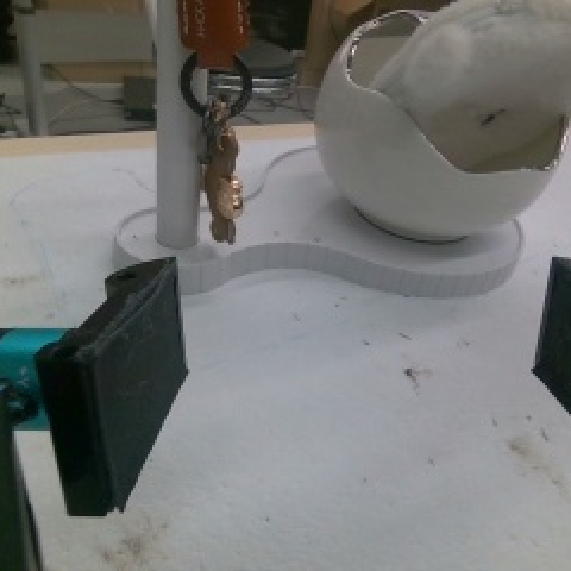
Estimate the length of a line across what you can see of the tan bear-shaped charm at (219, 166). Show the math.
True size ≈ 6.1 cm
Opposite edges: (213, 101), (228, 243)
Apparent size = √((228 - 213)² + (243 - 101)²) = 143 px
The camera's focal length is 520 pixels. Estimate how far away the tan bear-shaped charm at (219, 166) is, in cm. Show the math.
Depth = focal length × true size / apparent size = 520 × 6.1 / 143 = 22.2 cm
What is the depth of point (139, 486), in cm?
15.7
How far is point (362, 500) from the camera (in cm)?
16.8
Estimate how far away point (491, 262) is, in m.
0.288
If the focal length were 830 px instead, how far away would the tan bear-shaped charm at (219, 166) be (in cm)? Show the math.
Depth = focal length × true size / apparent size = 830 × 6.1 / 143 = 35.4 cm
